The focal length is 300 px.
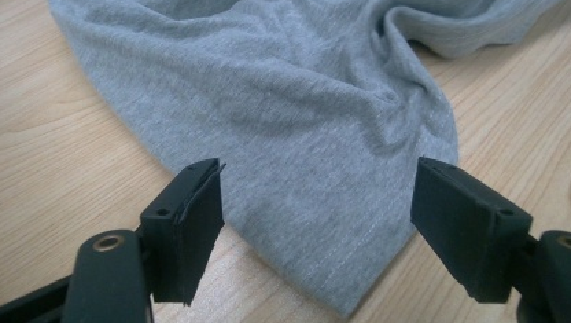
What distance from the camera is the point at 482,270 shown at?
2.69 inches

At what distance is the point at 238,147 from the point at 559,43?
0.193m

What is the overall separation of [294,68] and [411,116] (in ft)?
0.198

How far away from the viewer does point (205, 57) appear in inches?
5.70

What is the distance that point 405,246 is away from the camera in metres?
0.126

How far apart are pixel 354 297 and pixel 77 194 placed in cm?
14.1

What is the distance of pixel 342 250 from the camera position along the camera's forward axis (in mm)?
121

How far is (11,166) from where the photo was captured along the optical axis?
0.525ft

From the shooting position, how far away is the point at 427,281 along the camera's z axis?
120 millimetres

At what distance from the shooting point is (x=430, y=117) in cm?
14.4

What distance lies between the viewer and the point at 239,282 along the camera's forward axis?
0.125m

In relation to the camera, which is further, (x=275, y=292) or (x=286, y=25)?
(x=286, y=25)

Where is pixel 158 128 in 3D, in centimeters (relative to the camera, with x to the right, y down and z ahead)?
(-6.4, -1.7, 15.0)

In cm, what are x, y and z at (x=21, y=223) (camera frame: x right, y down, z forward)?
(-12.9, 3.0, 14.5)

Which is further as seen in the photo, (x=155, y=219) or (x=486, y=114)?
(x=486, y=114)

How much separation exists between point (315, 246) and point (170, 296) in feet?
0.217

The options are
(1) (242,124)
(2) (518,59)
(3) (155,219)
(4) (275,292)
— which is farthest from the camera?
(2) (518,59)

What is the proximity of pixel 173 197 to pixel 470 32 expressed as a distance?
0.168m

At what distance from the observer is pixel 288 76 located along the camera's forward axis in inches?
5.39

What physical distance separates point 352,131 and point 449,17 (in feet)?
0.308

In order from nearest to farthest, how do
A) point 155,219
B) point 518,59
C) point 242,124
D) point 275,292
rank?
point 155,219, point 275,292, point 242,124, point 518,59

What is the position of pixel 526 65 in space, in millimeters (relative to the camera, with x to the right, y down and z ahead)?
(136, -54, 166)
